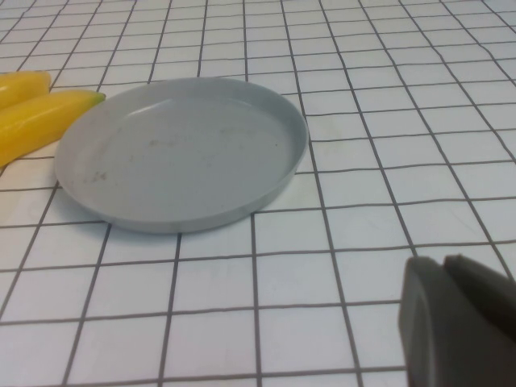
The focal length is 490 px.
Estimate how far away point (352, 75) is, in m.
0.482
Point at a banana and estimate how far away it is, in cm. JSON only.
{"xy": [48, 118], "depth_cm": 39.3}
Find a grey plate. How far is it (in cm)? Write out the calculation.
Position in the image: (181, 149)
Endpoints: (54, 163), (306, 149)
Size in the image = √((306 − 54)² + (163 − 149)²) = 252 px
Actual size ≈ 18.7 cm
Distance from the camera = focal length × actual size / size in the image = 490 × 18.7 / 252 = 36.4 cm
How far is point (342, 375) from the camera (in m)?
0.240
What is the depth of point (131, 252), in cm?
31.3
